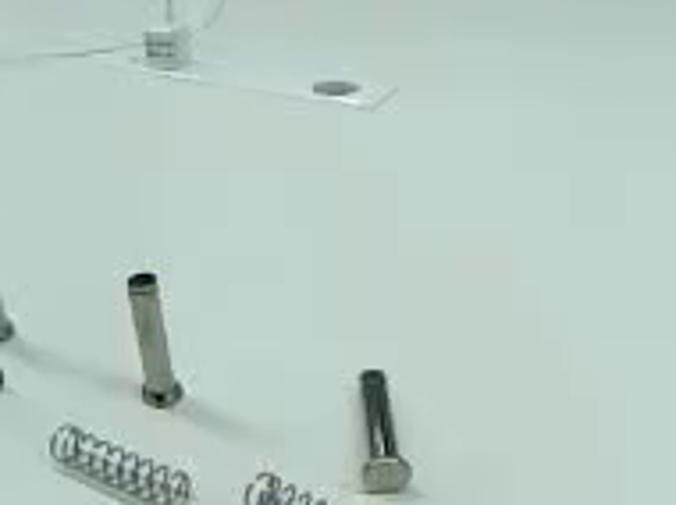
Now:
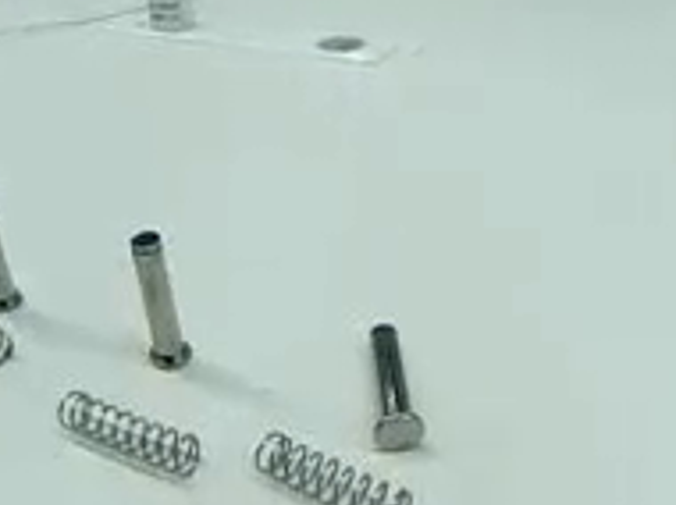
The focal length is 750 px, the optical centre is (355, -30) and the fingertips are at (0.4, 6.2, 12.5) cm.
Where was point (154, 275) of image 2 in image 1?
[149, 315]
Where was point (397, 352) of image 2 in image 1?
[385, 398]
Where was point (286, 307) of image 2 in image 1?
[278, 348]
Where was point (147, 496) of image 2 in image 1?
out of view
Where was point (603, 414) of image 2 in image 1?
[588, 460]
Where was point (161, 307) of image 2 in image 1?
[154, 346]
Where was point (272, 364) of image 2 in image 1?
[262, 405]
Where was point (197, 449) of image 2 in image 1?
[187, 486]
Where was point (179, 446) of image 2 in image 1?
[170, 482]
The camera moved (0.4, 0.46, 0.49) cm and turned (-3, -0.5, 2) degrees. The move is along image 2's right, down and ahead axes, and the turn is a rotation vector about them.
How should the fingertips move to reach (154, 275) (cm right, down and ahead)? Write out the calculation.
In image 1: (149, 315)
Lens distortion: too large to triangulate
Depth by eye ≈ 24.8 cm
Right of the camera ≈ -7.2 cm
Down from the camera ≈ 11.0 cm
Offset = (right, down, depth) - fingertips = (-7.2, 11.0, 24.8) - (0.4, 6.2, 12.5) = (-7.6, 4.8, 12.3) cm
Between the fingers? no
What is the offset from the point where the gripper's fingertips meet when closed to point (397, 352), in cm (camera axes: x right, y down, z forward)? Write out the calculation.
In image 1: (385, 398)
Lens distortion: too large to triangulate
Depth by eye ≈ 24.7 cm
Right of the camera ≈ 1.5 cm
Down from the camera ≈ 13.9 cm
Offset = (right, down, depth) - fingertips = (1.5, 13.9, 24.7) - (0.4, 6.2, 12.5) = (1.1, 7.7, 12.2) cm
Between the fingers? no
